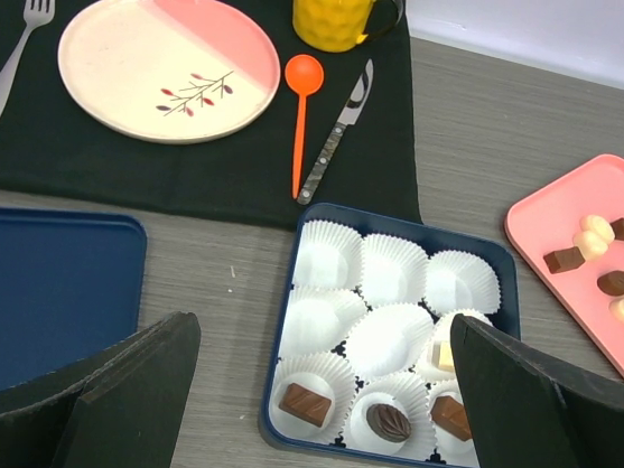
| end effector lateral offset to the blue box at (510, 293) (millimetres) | 150 to the right |
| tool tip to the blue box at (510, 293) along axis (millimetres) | 134 |
